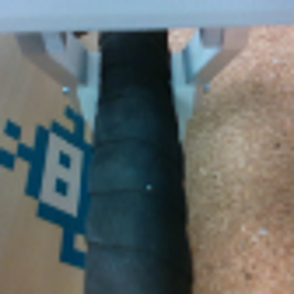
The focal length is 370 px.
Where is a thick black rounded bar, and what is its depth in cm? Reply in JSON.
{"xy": [138, 176], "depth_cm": 11.7}
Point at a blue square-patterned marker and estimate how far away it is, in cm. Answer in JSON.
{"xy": [54, 176], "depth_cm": 19.6}
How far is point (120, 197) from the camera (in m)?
0.12
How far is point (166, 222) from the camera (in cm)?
11.3
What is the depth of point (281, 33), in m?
0.30
